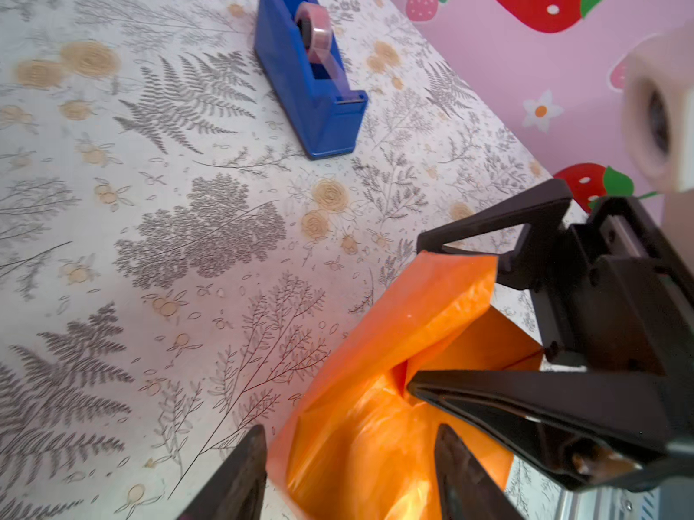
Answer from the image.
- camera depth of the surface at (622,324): 0.105 meters
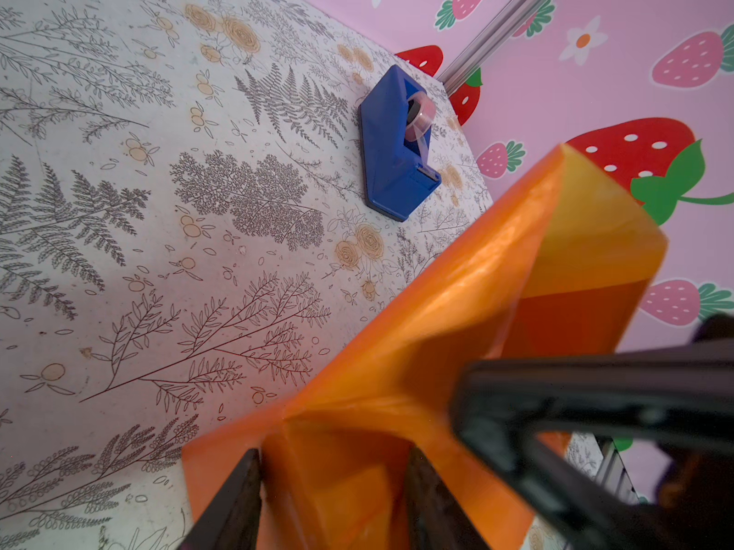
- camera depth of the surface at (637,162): 0.542 meters
